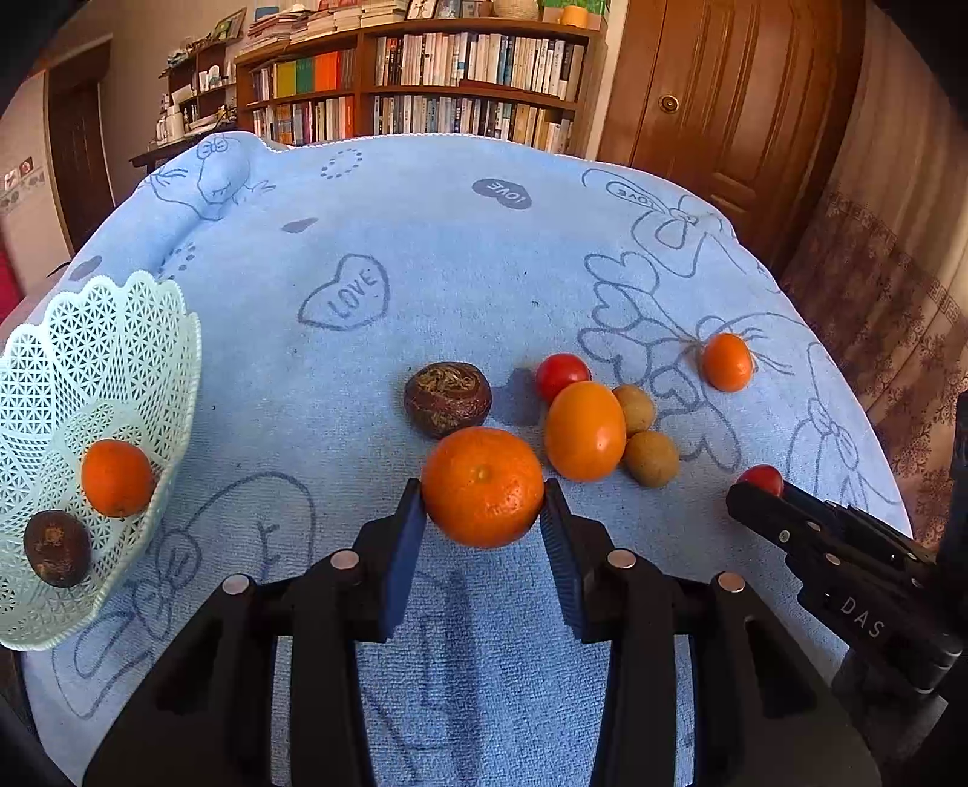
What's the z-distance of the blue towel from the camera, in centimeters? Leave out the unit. 26.2
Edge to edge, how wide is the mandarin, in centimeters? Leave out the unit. 3.7
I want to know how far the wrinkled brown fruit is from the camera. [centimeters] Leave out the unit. 15.9
